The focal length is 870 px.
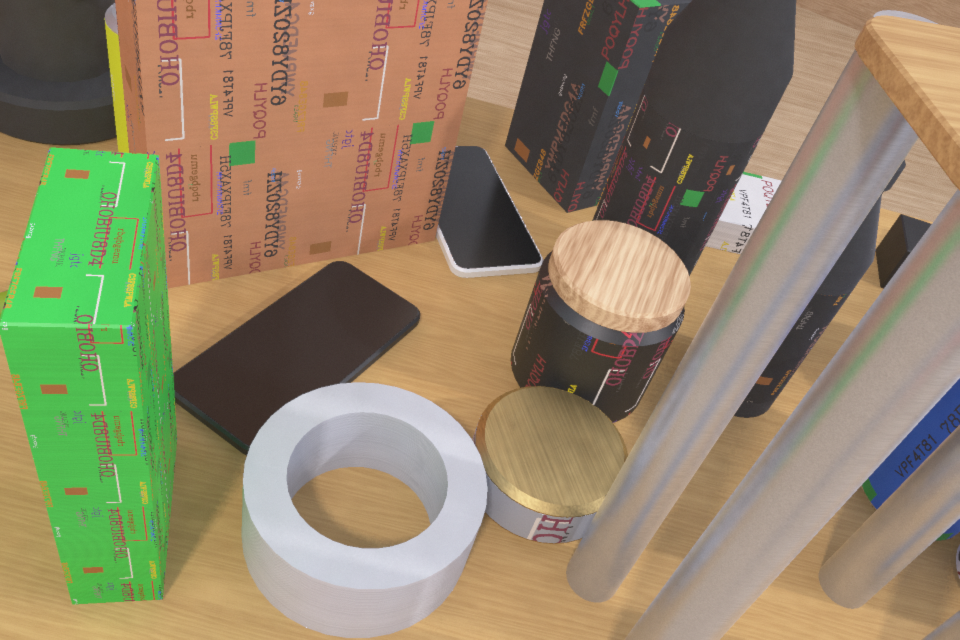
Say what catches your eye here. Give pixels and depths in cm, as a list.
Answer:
- can (547, 462): 45.3 cm
- jar (602, 315): 45.8 cm

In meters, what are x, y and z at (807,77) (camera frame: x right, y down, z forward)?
(1.173, -0.869, 3.103)

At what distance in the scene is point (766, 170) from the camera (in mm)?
2593

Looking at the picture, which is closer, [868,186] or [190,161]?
[868,186]

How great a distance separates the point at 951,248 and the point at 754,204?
49.6cm

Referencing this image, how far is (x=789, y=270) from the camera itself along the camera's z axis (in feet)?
0.92

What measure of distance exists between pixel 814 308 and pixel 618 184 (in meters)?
0.14

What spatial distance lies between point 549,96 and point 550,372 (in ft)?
0.82

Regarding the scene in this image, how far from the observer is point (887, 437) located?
0.776 feet

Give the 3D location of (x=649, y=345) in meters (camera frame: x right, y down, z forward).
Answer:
(0.092, 0.014, 0.470)

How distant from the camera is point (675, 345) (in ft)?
1.93

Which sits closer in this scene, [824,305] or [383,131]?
[824,305]

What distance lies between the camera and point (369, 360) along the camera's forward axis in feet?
1.68

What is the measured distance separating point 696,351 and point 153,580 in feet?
0.83

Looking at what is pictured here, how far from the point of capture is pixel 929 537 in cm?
41.8

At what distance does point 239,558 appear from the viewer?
41.8 centimetres

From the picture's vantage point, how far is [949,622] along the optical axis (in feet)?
1.27
